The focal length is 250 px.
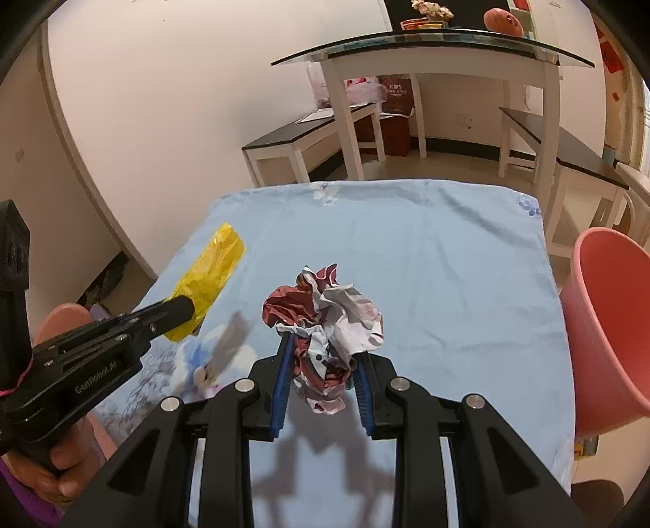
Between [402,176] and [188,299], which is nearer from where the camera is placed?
[188,299]

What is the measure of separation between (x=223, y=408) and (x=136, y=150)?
3.181 feet

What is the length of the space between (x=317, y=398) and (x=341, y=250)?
186mm

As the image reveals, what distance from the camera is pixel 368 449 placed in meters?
0.13

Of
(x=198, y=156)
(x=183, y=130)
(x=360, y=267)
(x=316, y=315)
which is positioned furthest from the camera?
(x=198, y=156)

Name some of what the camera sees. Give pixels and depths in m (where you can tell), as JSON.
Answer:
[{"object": "paper wad", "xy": [325, 313], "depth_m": 0.119}, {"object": "blue-clothed tabletop", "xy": [447, 264], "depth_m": 0.221}, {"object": "pink bin", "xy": [609, 317]}]

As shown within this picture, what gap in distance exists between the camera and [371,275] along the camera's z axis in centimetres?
23.7

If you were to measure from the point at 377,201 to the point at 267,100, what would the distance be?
1.11 metres

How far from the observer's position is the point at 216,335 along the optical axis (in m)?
0.23

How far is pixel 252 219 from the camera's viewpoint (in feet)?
1.21

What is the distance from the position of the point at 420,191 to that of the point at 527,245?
155 millimetres

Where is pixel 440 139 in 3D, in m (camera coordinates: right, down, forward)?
(0.833, -0.963, 1.441)

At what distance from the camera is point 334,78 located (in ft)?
1.78

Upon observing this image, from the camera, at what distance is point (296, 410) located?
162 millimetres

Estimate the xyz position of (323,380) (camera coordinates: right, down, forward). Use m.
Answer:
(0.000, 0.046, 0.104)

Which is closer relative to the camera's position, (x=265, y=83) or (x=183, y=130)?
(x=183, y=130)

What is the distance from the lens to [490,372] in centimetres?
14.0

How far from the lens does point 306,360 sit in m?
0.11
